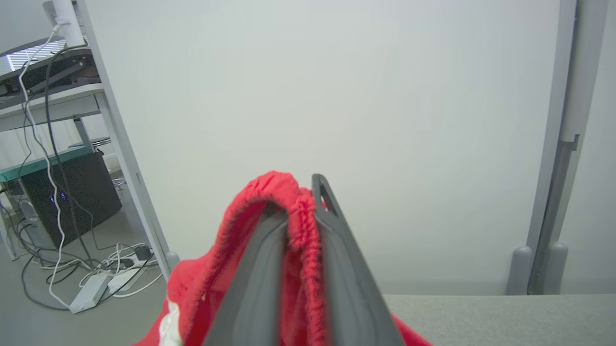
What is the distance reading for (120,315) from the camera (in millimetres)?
804

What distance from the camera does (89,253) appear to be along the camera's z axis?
1156 millimetres

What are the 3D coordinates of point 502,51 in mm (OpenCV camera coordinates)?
(362, -213, 420)

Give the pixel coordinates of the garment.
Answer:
[206, 278]

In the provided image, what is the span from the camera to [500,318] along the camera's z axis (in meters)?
0.280

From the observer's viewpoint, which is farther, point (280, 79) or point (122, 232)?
point (122, 232)

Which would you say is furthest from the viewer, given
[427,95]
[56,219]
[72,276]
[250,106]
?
[56,219]

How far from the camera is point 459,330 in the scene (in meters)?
0.273

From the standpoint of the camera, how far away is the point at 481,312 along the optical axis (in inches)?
11.56

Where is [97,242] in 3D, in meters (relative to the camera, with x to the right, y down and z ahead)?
(-1.140, 0.416, 1.244)

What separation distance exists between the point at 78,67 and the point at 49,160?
85.0 cm

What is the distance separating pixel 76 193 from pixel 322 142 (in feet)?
5.283

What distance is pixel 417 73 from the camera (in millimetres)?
458

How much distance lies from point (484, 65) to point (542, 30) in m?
0.110

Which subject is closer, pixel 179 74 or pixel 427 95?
pixel 427 95

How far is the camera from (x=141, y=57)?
1.754ft

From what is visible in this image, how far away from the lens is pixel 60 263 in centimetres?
111.0

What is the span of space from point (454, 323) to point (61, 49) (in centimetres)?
114.4
